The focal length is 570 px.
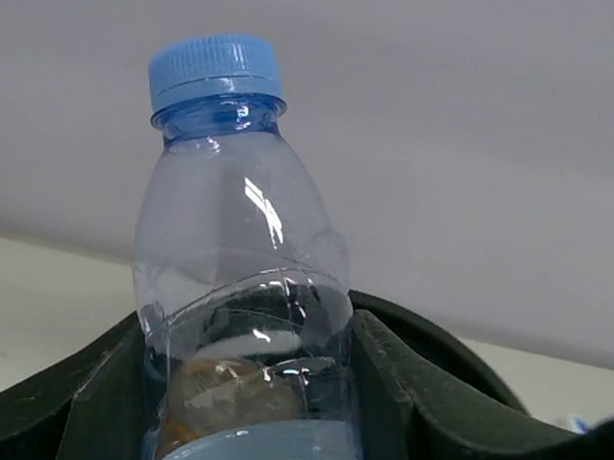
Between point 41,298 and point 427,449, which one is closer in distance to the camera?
point 427,449

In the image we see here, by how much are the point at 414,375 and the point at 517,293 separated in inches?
19.50

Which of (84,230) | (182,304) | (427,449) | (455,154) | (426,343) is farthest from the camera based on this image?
(84,230)

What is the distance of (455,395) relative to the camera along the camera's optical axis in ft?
0.29

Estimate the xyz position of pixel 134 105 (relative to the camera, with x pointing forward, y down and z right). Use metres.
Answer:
(0.478, -0.105, -0.146)

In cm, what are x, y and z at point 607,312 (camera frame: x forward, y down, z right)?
(55.2, 8.0, 28.8)

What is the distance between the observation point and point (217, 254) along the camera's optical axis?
0.12 meters

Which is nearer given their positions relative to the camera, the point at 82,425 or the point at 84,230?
the point at 82,425

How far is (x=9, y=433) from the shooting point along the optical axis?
0.07 metres

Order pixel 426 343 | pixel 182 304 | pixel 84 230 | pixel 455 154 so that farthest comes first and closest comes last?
pixel 84 230 > pixel 455 154 > pixel 426 343 > pixel 182 304

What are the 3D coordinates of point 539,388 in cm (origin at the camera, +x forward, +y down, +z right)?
(56.1, 15.6, 22.8)

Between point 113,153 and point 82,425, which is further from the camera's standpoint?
point 113,153

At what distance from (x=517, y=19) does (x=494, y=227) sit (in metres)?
0.18

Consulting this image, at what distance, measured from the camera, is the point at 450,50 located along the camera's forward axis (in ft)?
1.35

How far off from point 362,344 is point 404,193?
0.39 metres

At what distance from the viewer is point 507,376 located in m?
0.56

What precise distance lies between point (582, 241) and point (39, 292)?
507mm

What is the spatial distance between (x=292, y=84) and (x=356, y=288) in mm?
228

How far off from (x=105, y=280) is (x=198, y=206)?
48.5 centimetres

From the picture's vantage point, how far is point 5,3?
43.4 cm

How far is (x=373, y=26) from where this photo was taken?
1.336 ft

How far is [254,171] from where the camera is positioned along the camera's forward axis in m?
0.13

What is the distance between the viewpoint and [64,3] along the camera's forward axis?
0.43 m
